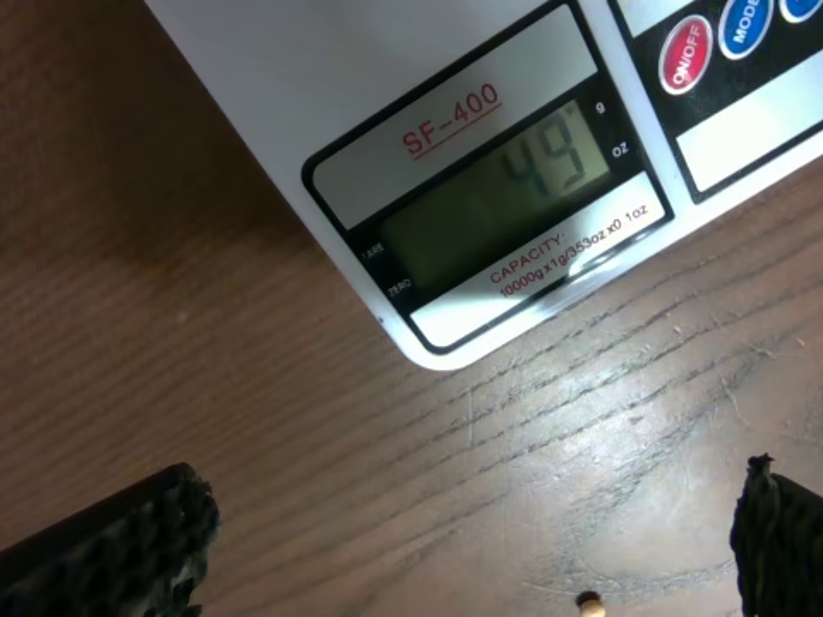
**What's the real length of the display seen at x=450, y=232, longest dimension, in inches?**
At its longest, the display seen at x=450, y=232 measures roughly 2.0 inches.

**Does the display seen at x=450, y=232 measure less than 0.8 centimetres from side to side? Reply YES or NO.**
NO

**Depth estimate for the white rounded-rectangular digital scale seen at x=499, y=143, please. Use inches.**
The white rounded-rectangular digital scale seen at x=499, y=143 sits 4.8 inches from the camera.

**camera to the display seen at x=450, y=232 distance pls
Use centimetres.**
The distance between the lens and the display seen at x=450, y=232 is 12.9 centimetres.

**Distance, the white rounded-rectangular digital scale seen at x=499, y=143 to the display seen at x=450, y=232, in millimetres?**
The segment joining the white rounded-rectangular digital scale seen at x=499, y=143 and the display seen at x=450, y=232 has a length of 23 millimetres.

